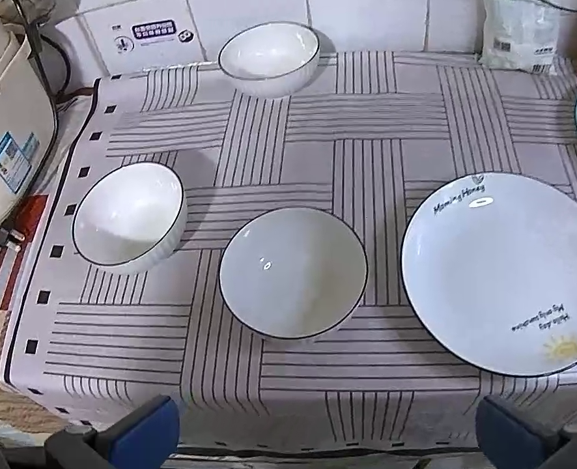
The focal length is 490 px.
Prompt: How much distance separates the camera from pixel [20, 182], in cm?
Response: Approx. 54.5 cm.

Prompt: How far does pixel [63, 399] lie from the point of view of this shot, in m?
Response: Approx. 0.457 m.

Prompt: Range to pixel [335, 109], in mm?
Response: Approx. 566 mm.

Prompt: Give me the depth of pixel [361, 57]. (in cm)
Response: Approx. 61.3 cm.

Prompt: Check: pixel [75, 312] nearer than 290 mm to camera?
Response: No.

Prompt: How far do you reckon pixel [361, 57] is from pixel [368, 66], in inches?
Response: Approx. 0.8 in.

